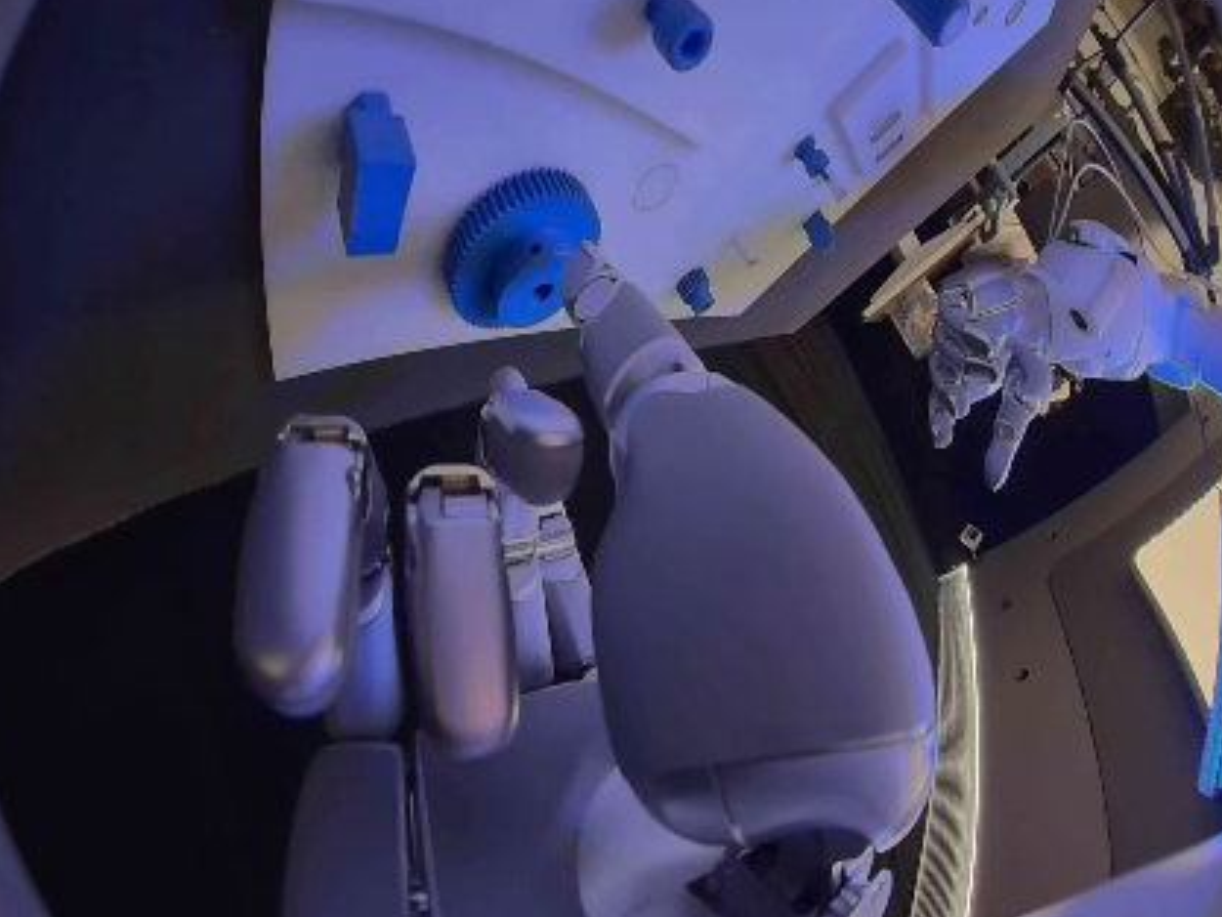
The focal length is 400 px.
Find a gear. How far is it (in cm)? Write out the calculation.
Location: (520, 247)
Opposite edges: (475, 322), (559, 172)
Size in the image = √((559 − 475)² + (322 − 172)²) = 172 px
True size ≈ 5.2 cm
Distance from the camera = focal length × true size / size in the image = 400 × 5.2 / 172 = 12.1 cm
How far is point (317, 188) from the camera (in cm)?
7.7
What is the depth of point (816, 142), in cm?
18.3
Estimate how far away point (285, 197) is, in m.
0.07
